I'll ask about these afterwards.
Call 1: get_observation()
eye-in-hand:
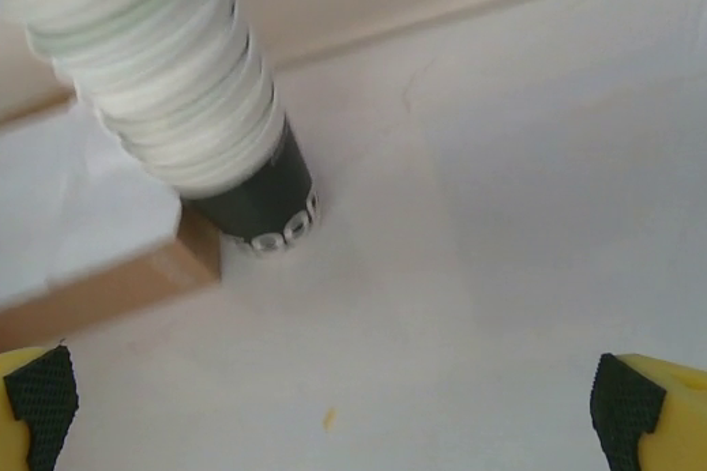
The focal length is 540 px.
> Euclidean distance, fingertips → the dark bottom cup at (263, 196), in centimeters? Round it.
Approximately 21 cm
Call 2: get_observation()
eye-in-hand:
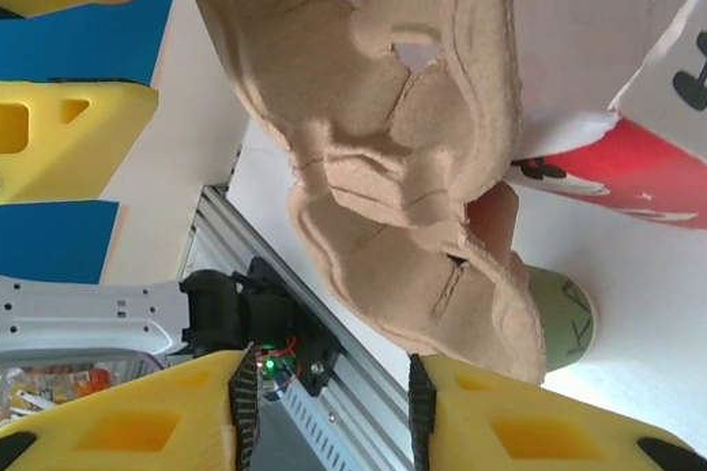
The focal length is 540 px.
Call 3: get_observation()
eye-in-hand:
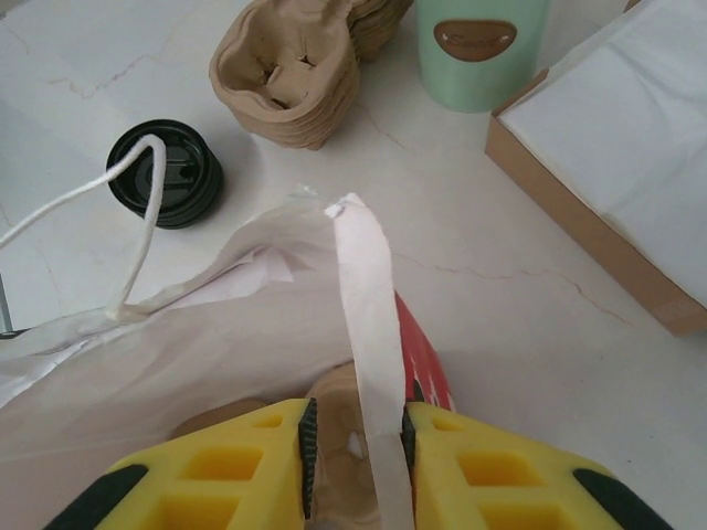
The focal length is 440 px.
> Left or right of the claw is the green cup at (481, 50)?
Right
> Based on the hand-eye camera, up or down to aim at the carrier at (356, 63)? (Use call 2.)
Up
